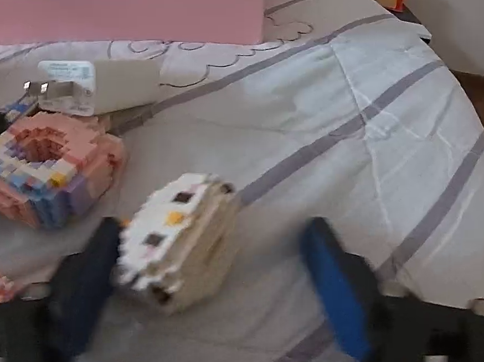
Looking at this photo, what's the depth of the white brick cat at (182,246)? Answer in a sentence. That's 0.089 metres.
What would you say the width of the white brick cat at (182,246) is? Answer in a sentence. It measures about 0.034 metres.
